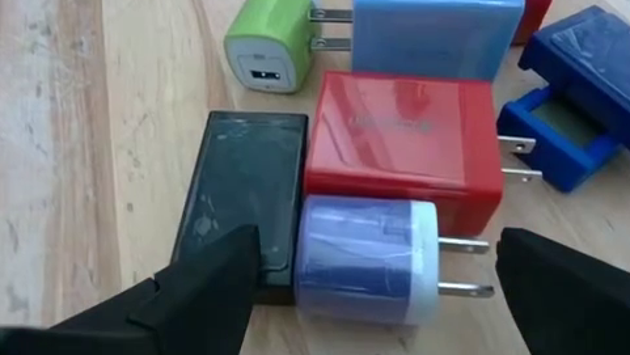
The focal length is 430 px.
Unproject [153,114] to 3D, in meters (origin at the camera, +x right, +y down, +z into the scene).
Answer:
(-0.063, -0.025, 0.169)

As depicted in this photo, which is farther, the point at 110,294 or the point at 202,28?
the point at 202,28

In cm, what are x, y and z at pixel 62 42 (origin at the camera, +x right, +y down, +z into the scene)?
(-11.5, -6.2, 19.5)

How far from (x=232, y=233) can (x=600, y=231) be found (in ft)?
0.39

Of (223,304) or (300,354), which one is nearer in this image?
(223,304)

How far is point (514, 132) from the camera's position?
145 mm

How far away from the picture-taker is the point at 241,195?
0.13m

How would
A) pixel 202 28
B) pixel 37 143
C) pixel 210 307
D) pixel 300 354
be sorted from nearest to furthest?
pixel 210 307
pixel 300 354
pixel 37 143
pixel 202 28

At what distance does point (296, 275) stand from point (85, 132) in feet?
0.36

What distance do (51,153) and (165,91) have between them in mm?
48

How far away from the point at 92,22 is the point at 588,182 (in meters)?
0.22

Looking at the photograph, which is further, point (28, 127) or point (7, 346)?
point (28, 127)

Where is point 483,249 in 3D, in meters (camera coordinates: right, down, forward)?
(0.050, 0.021, 0.123)

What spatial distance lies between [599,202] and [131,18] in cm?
21.3

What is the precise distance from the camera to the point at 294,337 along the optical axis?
12.1 centimetres

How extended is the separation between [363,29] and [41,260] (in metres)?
0.13

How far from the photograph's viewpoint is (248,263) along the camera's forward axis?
9.6 cm

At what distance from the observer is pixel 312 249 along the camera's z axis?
0.348 ft

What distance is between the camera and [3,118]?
0.17m

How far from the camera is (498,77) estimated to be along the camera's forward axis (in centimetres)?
17.3

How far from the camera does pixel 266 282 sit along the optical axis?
0.372 ft

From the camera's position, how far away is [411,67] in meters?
0.15

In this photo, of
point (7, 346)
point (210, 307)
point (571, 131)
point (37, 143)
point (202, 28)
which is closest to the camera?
point (7, 346)
